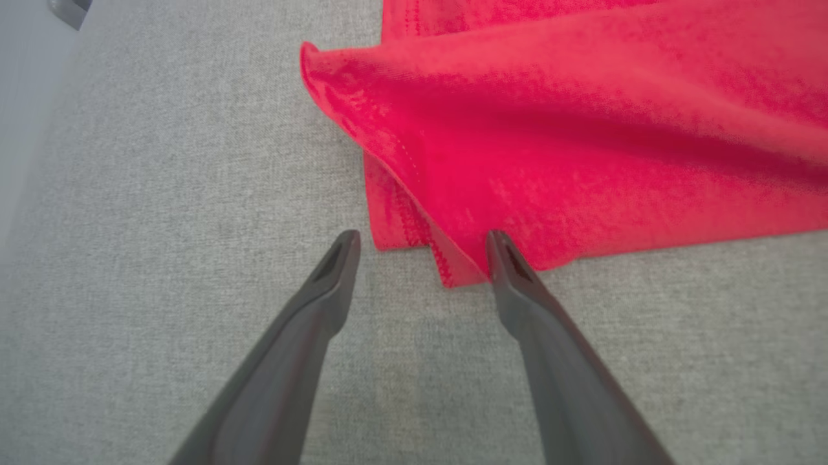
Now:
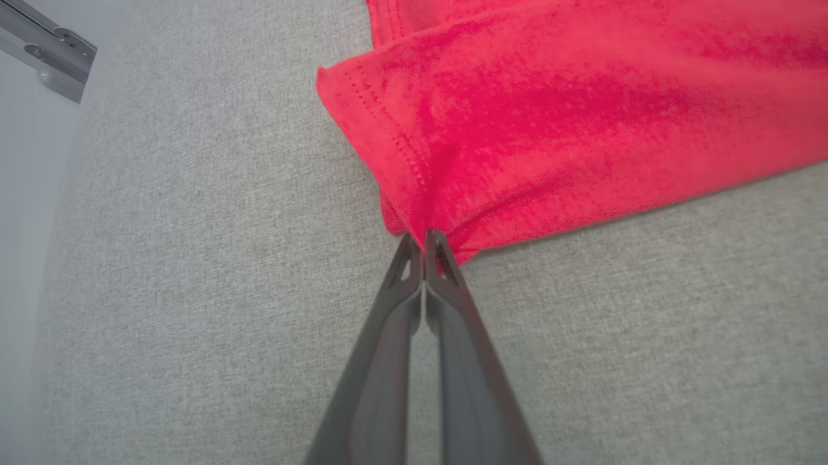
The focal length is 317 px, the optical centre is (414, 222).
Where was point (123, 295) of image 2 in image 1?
[83, 253]
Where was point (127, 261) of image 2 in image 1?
[91, 218]
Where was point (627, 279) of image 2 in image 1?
[616, 332]
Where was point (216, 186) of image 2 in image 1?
[190, 152]
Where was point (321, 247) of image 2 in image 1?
[289, 238]
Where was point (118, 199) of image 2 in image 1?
[91, 149]
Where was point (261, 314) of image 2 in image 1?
[215, 300]
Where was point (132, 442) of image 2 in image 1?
[73, 407]
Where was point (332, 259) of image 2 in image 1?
[299, 254]
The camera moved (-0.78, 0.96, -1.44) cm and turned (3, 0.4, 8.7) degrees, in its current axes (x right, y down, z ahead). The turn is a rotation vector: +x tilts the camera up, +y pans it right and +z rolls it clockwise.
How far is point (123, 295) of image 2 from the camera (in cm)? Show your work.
In image 1: (83, 253)
Lens distortion: too large to triangulate
Depth ≈ 16.4 cm
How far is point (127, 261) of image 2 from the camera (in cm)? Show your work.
In image 1: (91, 218)
Lens distortion: too large to triangulate
Depth ≈ 16.9 cm
